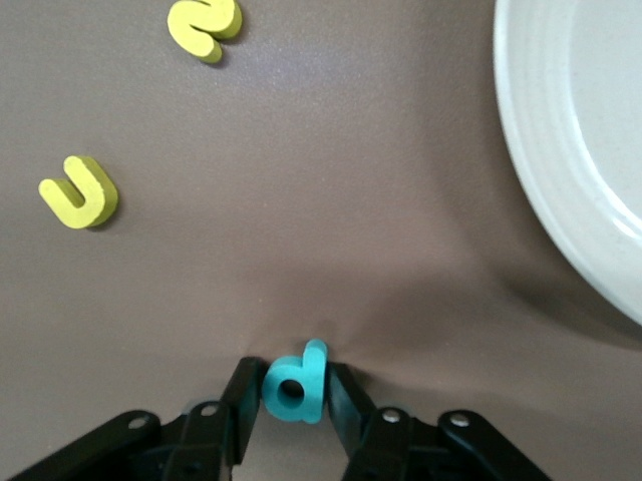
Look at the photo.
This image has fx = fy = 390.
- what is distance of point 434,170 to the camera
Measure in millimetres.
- 135 mm.
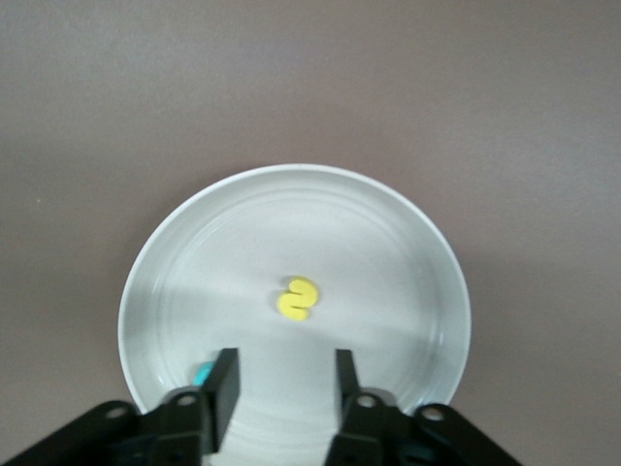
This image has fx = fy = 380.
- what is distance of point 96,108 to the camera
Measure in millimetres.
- 205 mm.
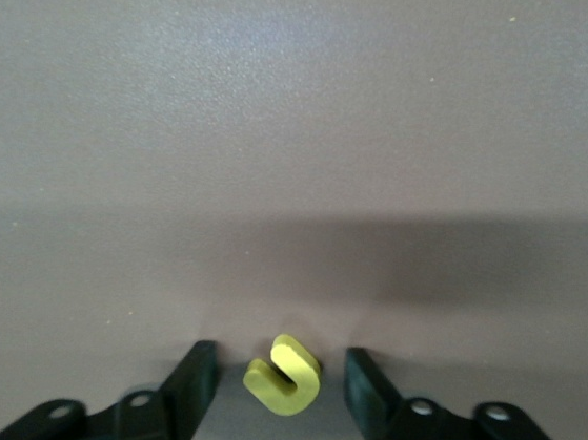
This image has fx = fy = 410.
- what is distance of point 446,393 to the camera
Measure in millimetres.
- 147 mm.
